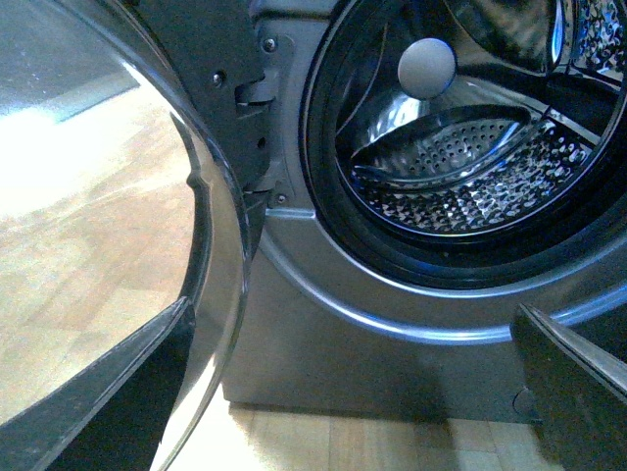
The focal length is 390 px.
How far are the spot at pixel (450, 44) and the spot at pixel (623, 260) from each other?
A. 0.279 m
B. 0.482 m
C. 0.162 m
B
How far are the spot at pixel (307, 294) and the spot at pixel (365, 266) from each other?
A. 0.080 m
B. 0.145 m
A
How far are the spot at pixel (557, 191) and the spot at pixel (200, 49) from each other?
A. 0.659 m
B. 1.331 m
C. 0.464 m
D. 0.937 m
C
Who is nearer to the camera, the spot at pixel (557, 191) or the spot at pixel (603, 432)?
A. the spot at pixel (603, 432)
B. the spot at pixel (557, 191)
A
